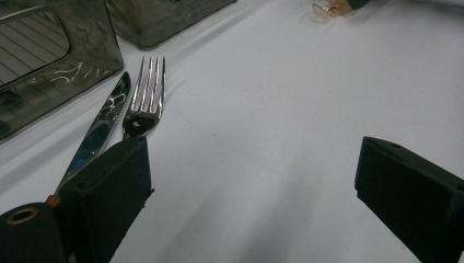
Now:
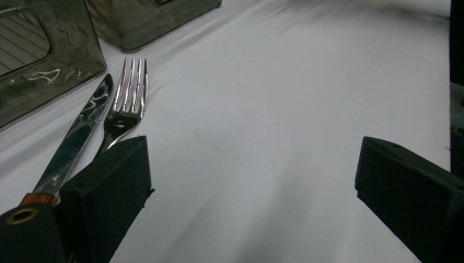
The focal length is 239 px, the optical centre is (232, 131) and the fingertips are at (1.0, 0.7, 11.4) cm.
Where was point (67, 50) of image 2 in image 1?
[86, 49]
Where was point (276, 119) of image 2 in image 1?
[296, 120]
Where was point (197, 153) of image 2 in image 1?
[217, 156]
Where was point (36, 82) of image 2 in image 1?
[56, 82]
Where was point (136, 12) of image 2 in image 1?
[153, 8]
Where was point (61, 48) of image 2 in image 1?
[81, 47]
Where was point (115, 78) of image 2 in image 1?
[132, 76]
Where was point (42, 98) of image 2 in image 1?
[61, 97]
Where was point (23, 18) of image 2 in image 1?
[44, 17]
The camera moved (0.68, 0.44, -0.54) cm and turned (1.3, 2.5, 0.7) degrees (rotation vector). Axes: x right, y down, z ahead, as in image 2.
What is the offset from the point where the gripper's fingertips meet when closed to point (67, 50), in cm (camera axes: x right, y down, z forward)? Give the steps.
Match in image 1: (86, 49)
Lens distortion: small
Corrected for the turn = (86, 49) rotated by (-1.3, -2.5, -0.7) degrees = (71, 55)
Disparity in y = 55 - 50 = 5 px, too small to triangulate
Estimated depth: about 16.0 cm
Right of the camera: about -11.2 cm
Down from the camera: about -5.5 cm
From the fingertips = (right, down, depth) - fingertips = (-11.2, -5.5, 16.0) - (1.0, 0.7, 11.4) = (-12.2, -6.2, 4.6) cm
Between the fingers? no
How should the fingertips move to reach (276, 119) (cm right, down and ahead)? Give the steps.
Match in image 1: (296, 120)
Lens distortion: small
Corrected for the turn = (296, 120) rotated by (-1.3, -2.5, -0.7) degrees = (285, 125)
Disparity in x = 285 - 276 = 9 px, too small to triangulate
Estimated depth: about 18.3 cm
Right of the camera = (x - centre x) * depth / focal length = (276 - 232) * 18.3 / 239 = 3.4 cm
Down from the camera = (y - centre y) * depth / focal length = (119 - 131) * 18.3 / 239 = -0.9 cm
From the fingertips = (right, down, depth) - fingertips = (3.4, -0.9, 18.3) - (1.0, 0.7, 11.4) = (2.4, -1.6, 6.9) cm
Between the fingers? no
